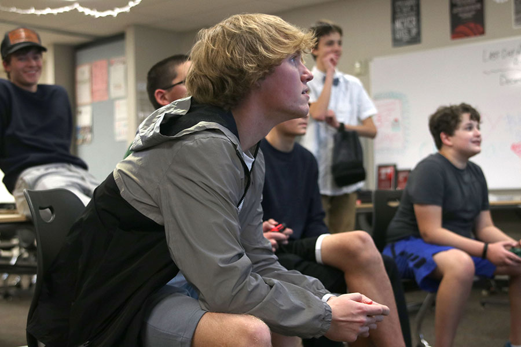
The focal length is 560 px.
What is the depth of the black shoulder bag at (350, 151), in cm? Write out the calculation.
Edges: (341, 123), (349, 185)
Real span ≈ 35.1 cm
Apparent span = √((349 − 341)² + (185 − 123)²) = 63 px
Depth = focal length × real span / apparent span = 560 × 35.1 / 63 = 312.0 cm
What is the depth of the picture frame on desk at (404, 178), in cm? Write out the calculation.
Edges: (403, 169), (403, 189)
Real span ≈ 18.6 cm
Apparent span = 189 − 169 = 20 px
Depth = focal length × real span / apparent span = 560 × 18.6 / 20 = 520.8 cm
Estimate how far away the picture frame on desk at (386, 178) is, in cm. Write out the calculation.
Edges: (387, 164), (387, 189)
Real span ≈ 24.7 cm
Apparent span = 189 − 164 = 25 px
Depth = focal length × real span / apparent span = 560 × 24.7 / 25 = 553.3 cm
